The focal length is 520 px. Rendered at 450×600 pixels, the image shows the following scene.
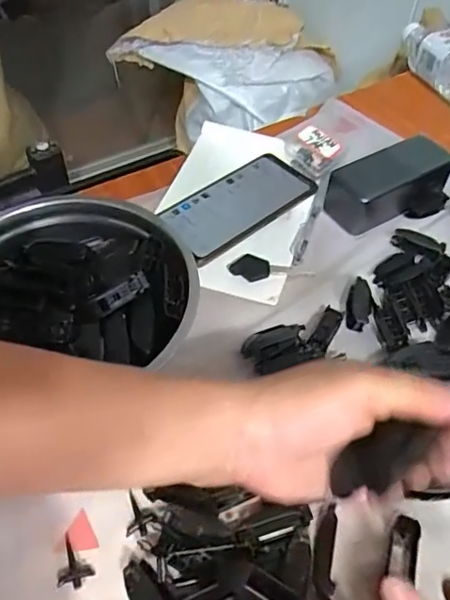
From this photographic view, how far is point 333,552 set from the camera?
33.6 cm

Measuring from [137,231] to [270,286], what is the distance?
0.13 metres

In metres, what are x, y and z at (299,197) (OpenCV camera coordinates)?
(0.076, -0.104, 0.528)

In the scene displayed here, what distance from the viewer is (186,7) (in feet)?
3.46

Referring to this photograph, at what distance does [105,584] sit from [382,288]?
1.041ft

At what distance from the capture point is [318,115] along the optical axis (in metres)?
0.63

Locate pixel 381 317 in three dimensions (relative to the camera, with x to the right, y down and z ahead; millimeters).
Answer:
(132, 14, 443)

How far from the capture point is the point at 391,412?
0.25 m

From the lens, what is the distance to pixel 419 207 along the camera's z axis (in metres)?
0.53

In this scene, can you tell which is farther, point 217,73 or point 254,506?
point 217,73

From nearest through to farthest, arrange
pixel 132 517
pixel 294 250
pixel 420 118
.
pixel 132 517, pixel 294 250, pixel 420 118

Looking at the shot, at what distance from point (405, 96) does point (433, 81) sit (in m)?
0.04

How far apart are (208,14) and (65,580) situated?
1.05 m

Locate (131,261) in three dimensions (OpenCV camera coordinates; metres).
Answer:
(-0.077, -0.032, 0.432)

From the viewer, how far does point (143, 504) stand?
361 millimetres

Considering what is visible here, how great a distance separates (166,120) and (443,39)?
818 mm

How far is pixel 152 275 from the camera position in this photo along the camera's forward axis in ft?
1.38

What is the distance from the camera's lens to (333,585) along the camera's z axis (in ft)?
1.07

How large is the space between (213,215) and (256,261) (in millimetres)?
69

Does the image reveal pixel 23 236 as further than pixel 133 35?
No

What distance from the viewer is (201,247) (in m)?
0.48

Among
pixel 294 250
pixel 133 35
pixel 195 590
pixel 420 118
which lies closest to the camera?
pixel 195 590
